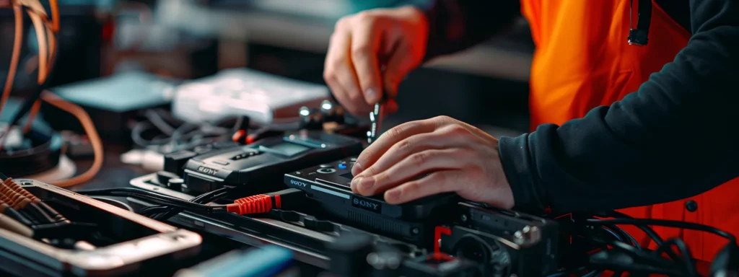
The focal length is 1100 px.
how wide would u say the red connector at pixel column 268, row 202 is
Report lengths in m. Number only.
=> 0.017
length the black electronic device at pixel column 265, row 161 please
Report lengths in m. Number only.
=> 0.212
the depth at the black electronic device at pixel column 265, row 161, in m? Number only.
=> 1.183
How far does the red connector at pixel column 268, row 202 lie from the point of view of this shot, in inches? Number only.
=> 42.8
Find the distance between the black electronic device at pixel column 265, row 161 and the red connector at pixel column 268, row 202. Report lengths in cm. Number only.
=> 10.5
